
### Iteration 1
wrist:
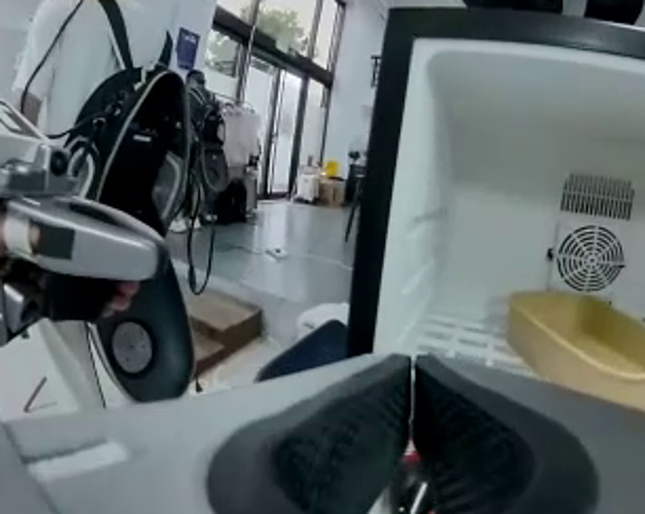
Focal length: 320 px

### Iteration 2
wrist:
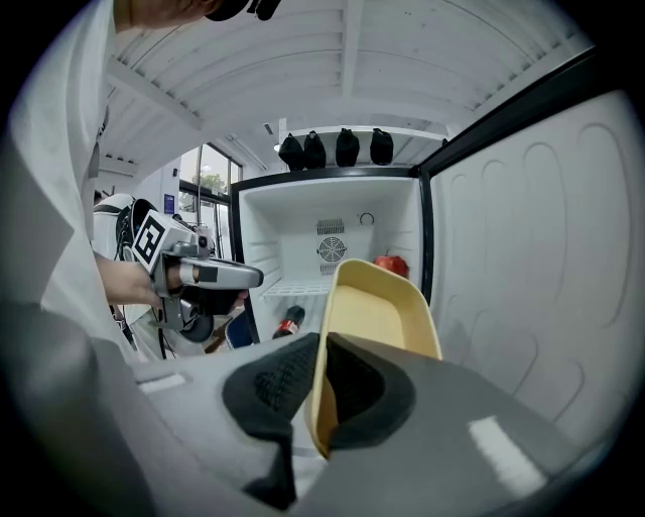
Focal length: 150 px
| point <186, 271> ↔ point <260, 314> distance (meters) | 0.22 |
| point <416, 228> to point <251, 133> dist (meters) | 6.03 |
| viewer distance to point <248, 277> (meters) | 0.18 |
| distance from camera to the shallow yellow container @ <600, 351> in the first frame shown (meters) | 0.24 |
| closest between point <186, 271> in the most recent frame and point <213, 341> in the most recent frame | point <186, 271> in the most recent frame |
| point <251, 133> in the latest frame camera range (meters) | 3.97 |
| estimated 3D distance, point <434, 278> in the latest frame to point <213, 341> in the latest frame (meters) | 2.05 |
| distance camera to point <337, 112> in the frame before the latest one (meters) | 5.93 |
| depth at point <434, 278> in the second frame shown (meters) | 0.24 |
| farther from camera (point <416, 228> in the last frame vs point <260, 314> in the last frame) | point <260, 314> in the last frame |
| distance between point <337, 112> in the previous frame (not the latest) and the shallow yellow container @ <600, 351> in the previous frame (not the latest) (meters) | 6.40 |
